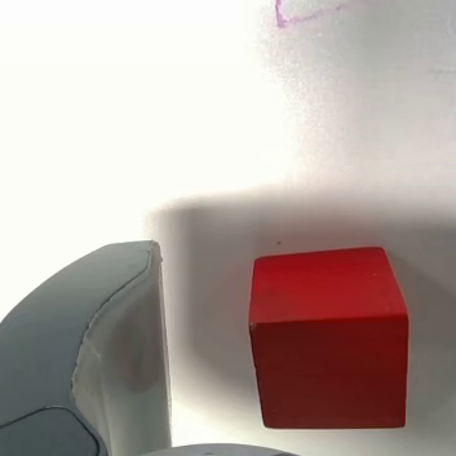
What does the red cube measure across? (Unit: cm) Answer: 3.9
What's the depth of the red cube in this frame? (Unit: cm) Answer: 13.3
